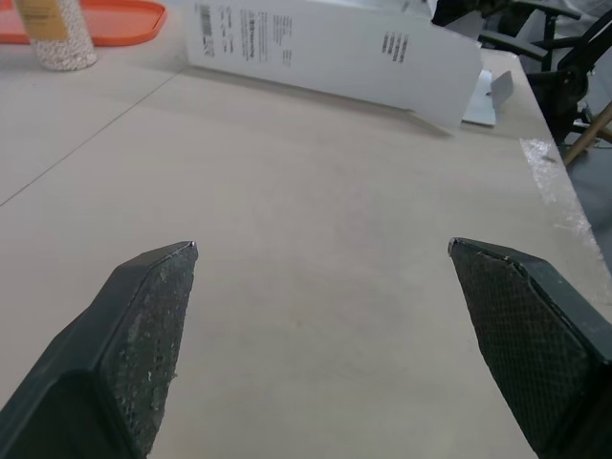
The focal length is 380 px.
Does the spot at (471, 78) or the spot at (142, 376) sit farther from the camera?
the spot at (471, 78)
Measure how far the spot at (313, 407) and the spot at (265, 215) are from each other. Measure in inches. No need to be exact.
~5 inches
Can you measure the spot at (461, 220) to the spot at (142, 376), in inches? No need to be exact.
~9 inches
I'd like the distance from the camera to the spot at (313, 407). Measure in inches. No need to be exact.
~6 inches
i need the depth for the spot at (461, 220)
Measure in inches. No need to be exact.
~10 inches
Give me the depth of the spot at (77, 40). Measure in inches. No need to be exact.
~14 inches
